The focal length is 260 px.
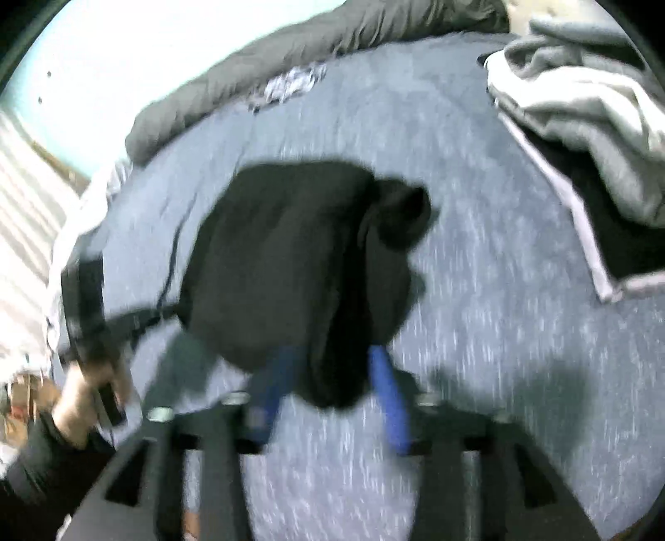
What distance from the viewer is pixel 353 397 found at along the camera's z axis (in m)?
0.182

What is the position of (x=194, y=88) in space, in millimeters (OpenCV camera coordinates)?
(-579, -828, 715)

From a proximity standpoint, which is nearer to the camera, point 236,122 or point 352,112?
point 352,112

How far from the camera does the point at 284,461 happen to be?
0.576ft

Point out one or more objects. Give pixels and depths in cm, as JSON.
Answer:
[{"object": "black garment", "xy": [291, 258], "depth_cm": 18.2}]

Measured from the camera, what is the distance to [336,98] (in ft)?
1.492

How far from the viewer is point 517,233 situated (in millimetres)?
184

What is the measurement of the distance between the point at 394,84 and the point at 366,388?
557mm

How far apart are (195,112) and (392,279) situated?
1.090m

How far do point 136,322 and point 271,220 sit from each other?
17.3 cm

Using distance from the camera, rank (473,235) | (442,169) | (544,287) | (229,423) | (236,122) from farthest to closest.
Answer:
(236,122), (442,169), (473,235), (544,287), (229,423)

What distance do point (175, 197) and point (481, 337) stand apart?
2.205ft

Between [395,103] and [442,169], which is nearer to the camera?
[442,169]

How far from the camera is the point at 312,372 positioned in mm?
152

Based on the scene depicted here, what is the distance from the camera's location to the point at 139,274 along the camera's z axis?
17.50 inches

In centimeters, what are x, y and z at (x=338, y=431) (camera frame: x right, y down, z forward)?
(0.4, 11.2, 17.4)

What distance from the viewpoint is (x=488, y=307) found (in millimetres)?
171

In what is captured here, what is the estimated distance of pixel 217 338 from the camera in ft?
0.702
